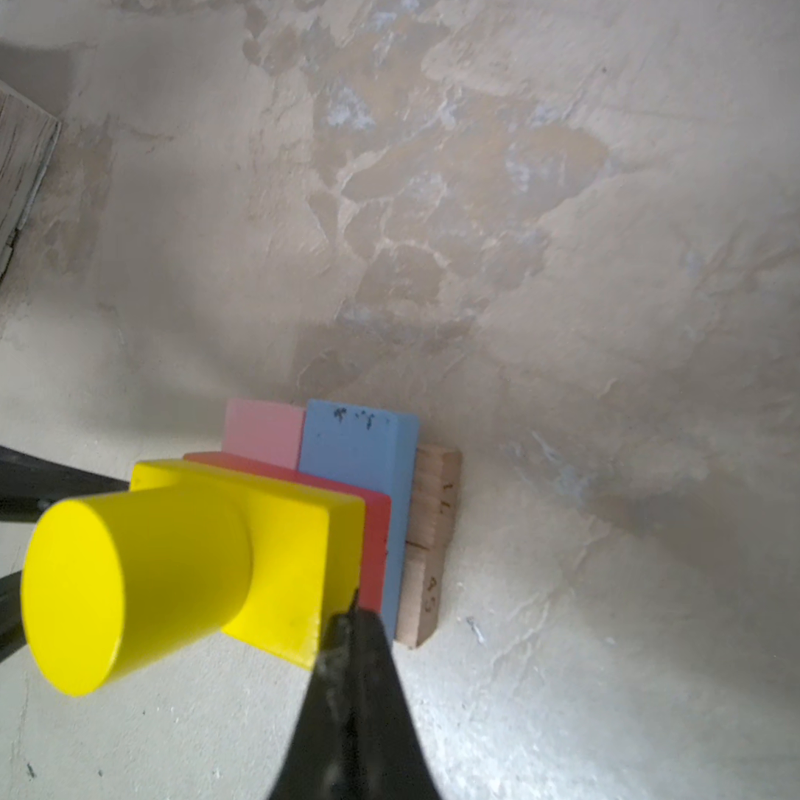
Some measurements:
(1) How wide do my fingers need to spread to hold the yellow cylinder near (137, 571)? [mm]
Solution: 29 mm
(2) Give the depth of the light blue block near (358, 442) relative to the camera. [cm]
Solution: 12.9 cm, roughly.
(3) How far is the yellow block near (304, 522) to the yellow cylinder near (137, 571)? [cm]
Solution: About 3.2 cm, straight-line.
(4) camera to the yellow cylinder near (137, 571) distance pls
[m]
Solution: Around 0.082 m.
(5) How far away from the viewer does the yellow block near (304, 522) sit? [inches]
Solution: The camera is 4.0 in from the yellow block near (304, 522).
